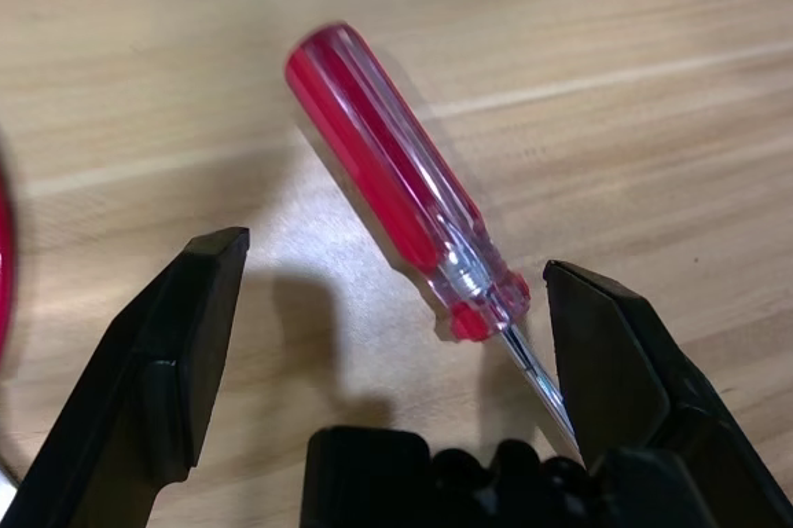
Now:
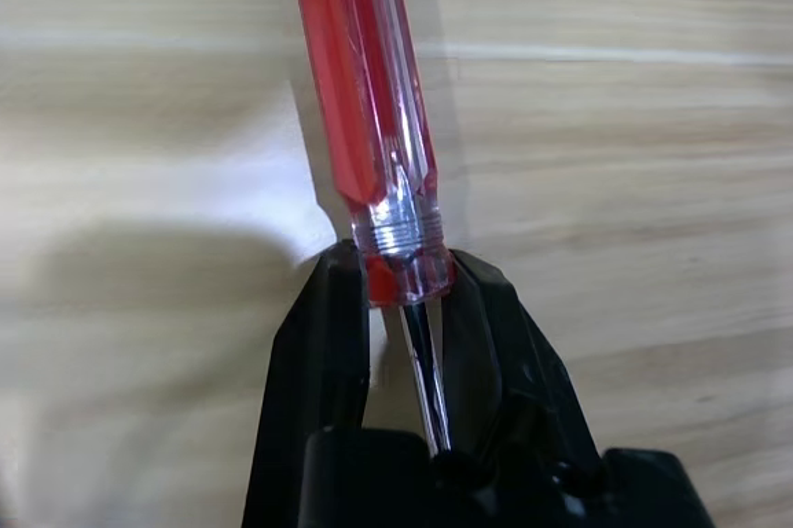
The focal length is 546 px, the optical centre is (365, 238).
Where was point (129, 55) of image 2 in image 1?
[149, 177]
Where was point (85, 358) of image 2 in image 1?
hidden
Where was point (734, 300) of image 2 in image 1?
[744, 292]
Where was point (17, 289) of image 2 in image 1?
hidden
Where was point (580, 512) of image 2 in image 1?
on the gripper
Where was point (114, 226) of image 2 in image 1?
hidden
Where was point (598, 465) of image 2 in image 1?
on the gripper
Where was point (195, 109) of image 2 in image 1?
[213, 213]
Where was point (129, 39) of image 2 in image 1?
[147, 163]
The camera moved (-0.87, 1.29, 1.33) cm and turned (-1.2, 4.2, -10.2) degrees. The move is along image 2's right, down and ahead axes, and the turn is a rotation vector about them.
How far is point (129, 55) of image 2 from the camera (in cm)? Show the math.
In image 1: (149, 177)
Lens distortion: small
With the camera's turn undone = (149, 177) rotated by (1.2, -4.2, 10.2) degrees = (117, 121)
Parallax in y = 121 - 55 = 66 px
Pixels from centre = 121 - 238 = -117 px
Depth = (focal length * move down - pixels from centre * move ahead) / parallax = (546 * 1.29 - (-117) * 1.33) / 66 = (704.34 - (-155.61)) / 66 = 859.95 / 66 = 13.0 cm
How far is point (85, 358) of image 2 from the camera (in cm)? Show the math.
In image 1: hidden, so can't triangulate
Depth by eye ≈ 11.7 cm
